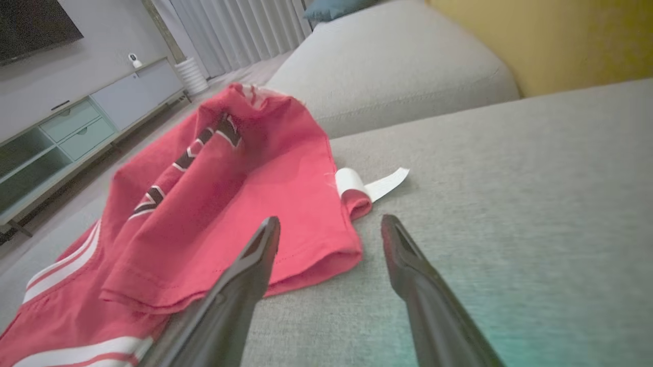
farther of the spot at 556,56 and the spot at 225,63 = spot at 225,63
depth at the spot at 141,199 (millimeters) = 223
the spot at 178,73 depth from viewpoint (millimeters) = 2737
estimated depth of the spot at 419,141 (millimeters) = 221
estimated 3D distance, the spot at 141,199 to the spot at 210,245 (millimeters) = 105
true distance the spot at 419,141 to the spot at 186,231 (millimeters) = 201
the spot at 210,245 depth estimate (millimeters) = 174
